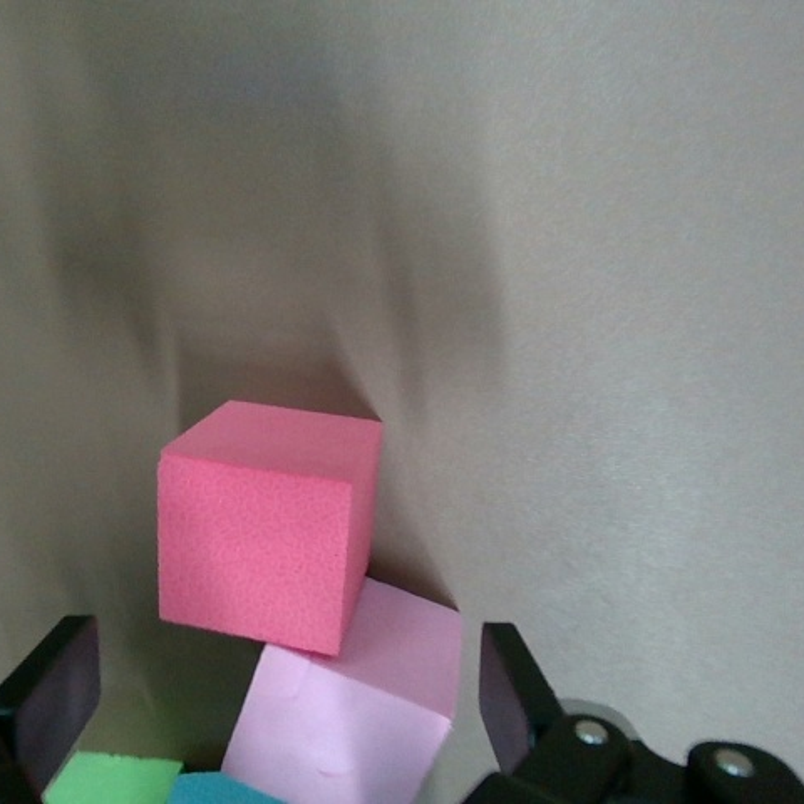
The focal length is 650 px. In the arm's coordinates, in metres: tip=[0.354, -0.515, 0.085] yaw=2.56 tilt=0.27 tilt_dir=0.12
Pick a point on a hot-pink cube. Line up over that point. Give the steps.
Hot-pink cube: pixel (268, 521)
Where the gripper would land: (321, 584)
Gap right in the picture ~ -0.016 m
Gap up in the picture ~ 0.019 m
Picture right, in the arm's axes = (cos(yaw), sin(yaw)) = (cos(2.56), sin(2.56)) = (-0.836, 0.549)
Picture up, in the arm's axes = (-sin(yaw), cos(yaw)) = (-0.549, -0.836)
Move = gap right * picture right + gap up * picture up = -0.016 * (-0.836, 0.549) + 0.019 * (-0.549, -0.836) = (0.003, -0.025) m
New position = tip + move = (0.354, -0.515) + (0.003, -0.025) = (0.357, -0.540) m
Length of the move = sqrt(0.003**2 + (-0.025)**2) = 0.025 m
Already lined up (within 0.02 m)? 0.025 >= 0.02, so no
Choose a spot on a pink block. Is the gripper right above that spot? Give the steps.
Pink block: pixel (350, 722)
Where the gripper would land: (321, 584)
Gap right in the picture ~ 0.008 m
Gap up in the picture ~ -0.050 m
Picture right, in the arm's axes = (cos(yaw), sin(yaw)) = (cos(2.56), sin(2.56)) = (-0.836, 0.549)
Picture up, in the arm's axes = (-sin(yaw), cos(yaw)) = (-0.549, -0.836)
Move = gap right * picture right + gap up * picture up = 0.008 * (-0.836, 0.549) + (-0.050) * (-0.549, -0.836) = (0.021, 0.046) m
New position = tip + move = (0.354, -0.515) + (0.021, 0.046) = (0.375, -0.469) m
Length of the move = sqrt(0.021**2 + 0.046**2) = 0.051 m
Lined up (within 0.02 m)? 0.051 >= 0.02, so no
